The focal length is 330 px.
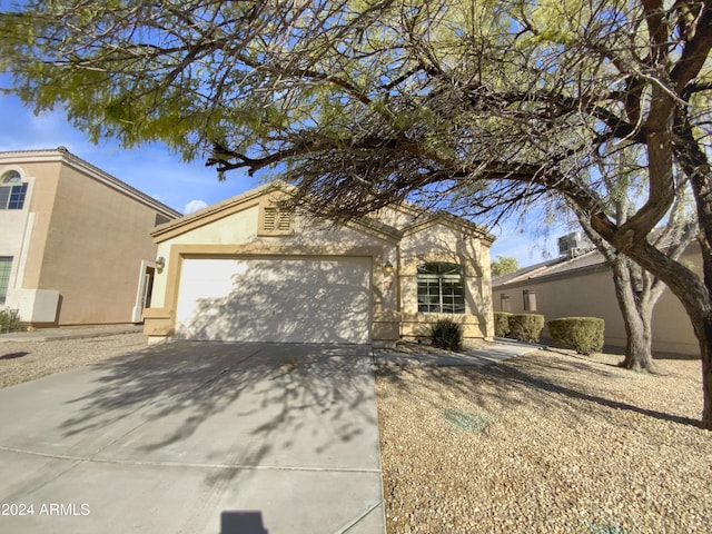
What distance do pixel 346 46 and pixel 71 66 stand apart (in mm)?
2453

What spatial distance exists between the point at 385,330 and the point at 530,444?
6.03 m

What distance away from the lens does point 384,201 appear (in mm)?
5410

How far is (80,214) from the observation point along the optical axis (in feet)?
49.0

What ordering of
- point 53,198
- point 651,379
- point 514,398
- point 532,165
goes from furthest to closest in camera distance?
point 53,198
point 651,379
point 514,398
point 532,165

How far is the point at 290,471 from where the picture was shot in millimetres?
3268

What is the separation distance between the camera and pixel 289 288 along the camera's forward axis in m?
10.4

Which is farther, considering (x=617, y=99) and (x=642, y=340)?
(x=642, y=340)

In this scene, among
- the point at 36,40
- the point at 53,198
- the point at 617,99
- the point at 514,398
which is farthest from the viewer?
the point at 53,198

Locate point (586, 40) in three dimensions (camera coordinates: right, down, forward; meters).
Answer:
(2.31, -2.26, 3.35)

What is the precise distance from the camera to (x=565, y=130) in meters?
4.33

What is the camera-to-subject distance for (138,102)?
3107mm

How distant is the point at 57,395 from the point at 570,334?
13.5 meters

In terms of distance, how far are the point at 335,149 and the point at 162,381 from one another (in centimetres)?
506

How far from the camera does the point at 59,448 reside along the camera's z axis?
11.8ft

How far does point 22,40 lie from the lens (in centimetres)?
255

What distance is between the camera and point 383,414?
4.79m

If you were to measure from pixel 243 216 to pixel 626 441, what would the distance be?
1034cm

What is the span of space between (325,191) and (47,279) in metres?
14.8

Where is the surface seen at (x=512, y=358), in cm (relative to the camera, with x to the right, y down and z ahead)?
(424, 249, 907)

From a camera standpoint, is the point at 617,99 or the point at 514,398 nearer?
the point at 617,99

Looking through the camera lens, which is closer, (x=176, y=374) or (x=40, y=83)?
(x=40, y=83)

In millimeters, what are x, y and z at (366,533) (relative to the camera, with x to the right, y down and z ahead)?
(77, 1952, 2451)
